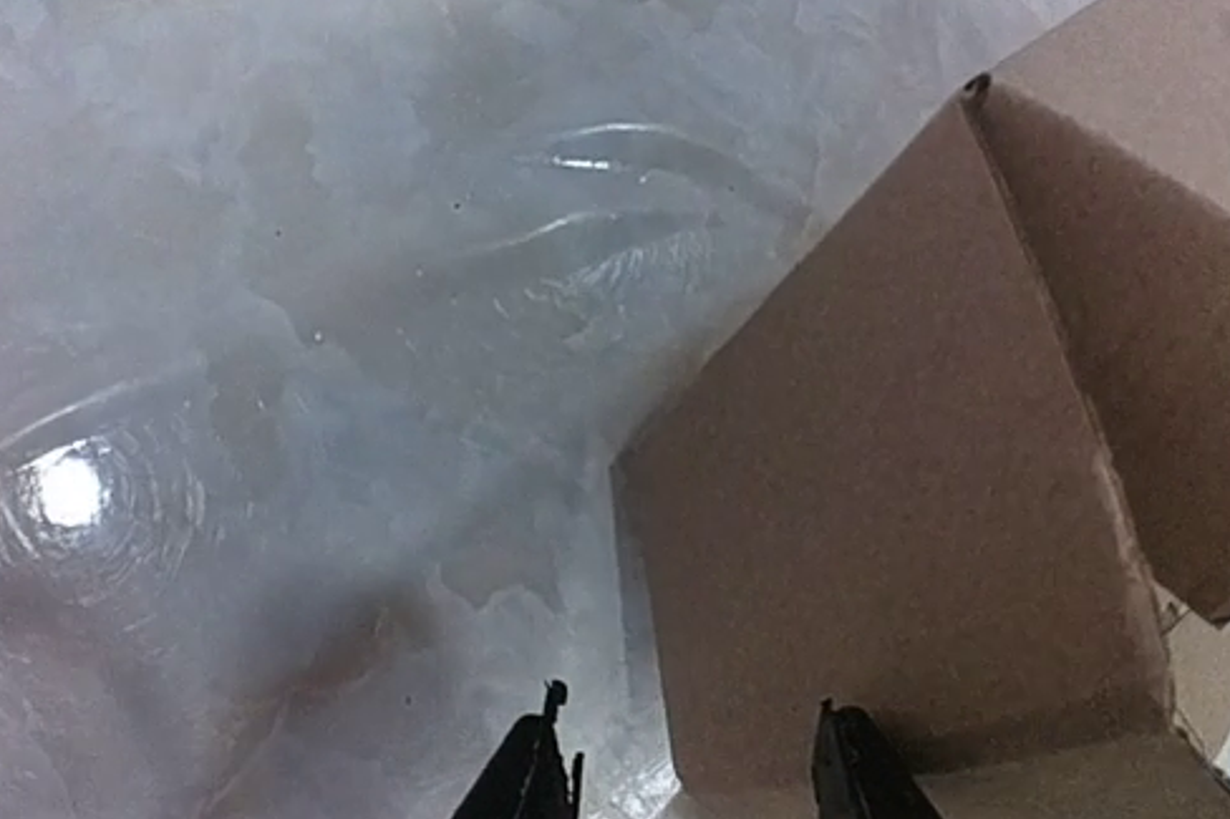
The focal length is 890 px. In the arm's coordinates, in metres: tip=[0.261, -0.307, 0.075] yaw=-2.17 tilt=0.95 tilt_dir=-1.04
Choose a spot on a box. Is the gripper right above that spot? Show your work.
Box: pixel (1077, 374)
Spot straight below the gripper: (500, 707)
Offset right in the picture: about 0.017 m
Offset up in the picture: about 0.035 m
Picture right, in the arm's axes = (cos(yaw), sin(yaw)) = (cos(-2.17), sin(-2.17)) = (-0.564, -0.826)
Picture up, in the arm's axes = (-sin(yaw), cos(yaw)) = (0.826, -0.564)
Move = offset right * picture right + offset up * picture up = 0.017 * (-0.564, -0.826) + 0.035 * (0.826, -0.564) = (0.019, -0.034) m
Goal = tip + move = (0.261, -0.307) + (0.019, -0.034) = (0.280, -0.341) m
Length of the move = sqrt(0.019^2 + (-0.034)^2) = 0.039 m
Lined up (within 0.02 m)? 0.039 >= 0.02, so no
